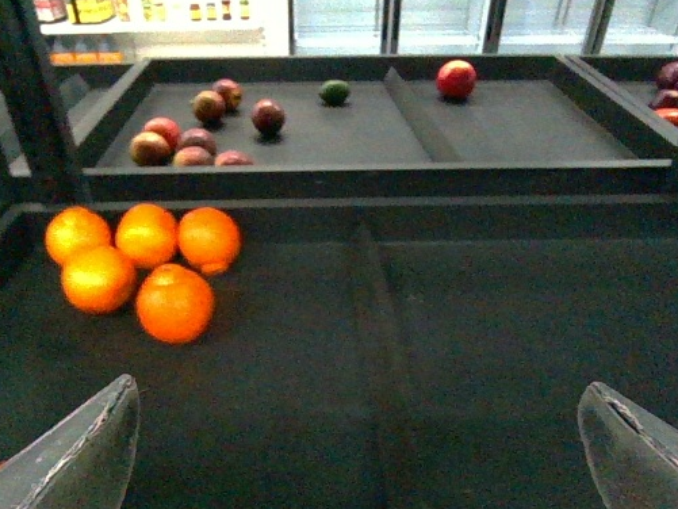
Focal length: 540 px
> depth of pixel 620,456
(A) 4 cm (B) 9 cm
B
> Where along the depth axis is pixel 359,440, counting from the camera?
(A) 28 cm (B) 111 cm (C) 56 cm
C
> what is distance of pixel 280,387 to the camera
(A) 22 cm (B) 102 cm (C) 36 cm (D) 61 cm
D
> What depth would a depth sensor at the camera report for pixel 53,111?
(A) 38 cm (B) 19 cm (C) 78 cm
C
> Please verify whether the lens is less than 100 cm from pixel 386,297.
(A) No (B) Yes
B
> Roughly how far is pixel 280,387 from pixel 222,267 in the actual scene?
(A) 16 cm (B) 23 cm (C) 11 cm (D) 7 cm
B
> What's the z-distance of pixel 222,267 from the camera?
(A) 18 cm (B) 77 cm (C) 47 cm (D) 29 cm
B
